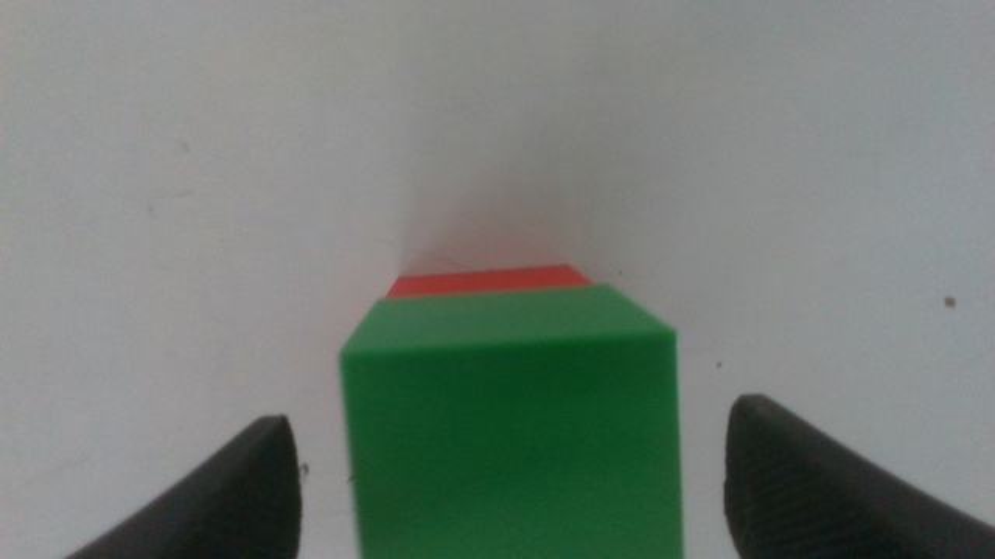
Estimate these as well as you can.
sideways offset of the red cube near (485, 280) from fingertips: Left 0.7 cm
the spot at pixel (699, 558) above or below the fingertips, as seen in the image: Below
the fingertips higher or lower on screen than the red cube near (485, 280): Lower
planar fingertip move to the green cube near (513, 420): Left 0.1 cm; up 0.7 cm
